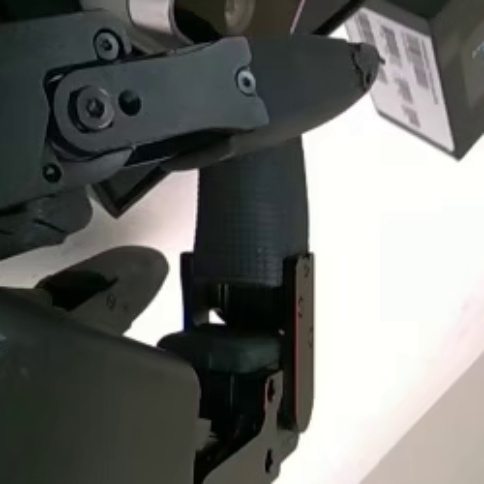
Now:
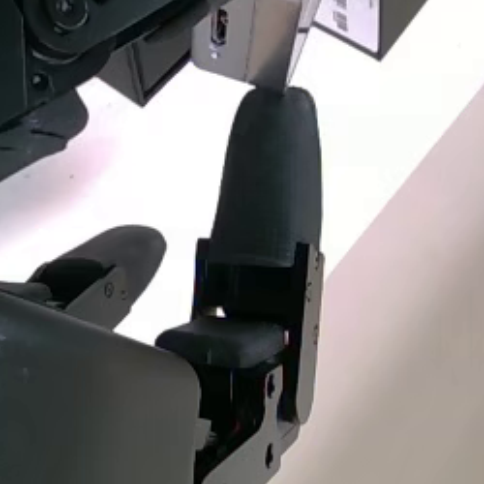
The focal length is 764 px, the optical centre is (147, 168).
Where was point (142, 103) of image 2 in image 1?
[115, 211]
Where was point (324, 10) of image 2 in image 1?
[390, 103]
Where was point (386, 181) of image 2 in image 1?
out of view
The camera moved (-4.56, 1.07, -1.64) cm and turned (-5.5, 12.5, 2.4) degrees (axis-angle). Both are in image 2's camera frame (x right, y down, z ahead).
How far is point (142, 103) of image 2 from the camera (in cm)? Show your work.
Same point in image 1: (115, 211)
Lens distortion: small
With the camera's turn undone = (115, 211) rotated by (5.5, -12.5, -2.4) degrees = (-56, 142)
Shift in x = -56 − 142 = -198 px
Pixels from centre = -56 − 147 = -203 px
Depth = (focal length × move right − pixels from centre × move ahead) / shift = (764 × (-4.56) − (-203) × (-1.64)) / (-198) = (-3483.84 − 332.92) / (-198) = -3816.76 / (-198) = 19.3 cm
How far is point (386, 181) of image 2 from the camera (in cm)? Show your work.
Same point in image 1: out of view, so can't triangulate
Estimated depth ≈ 68.1 cm
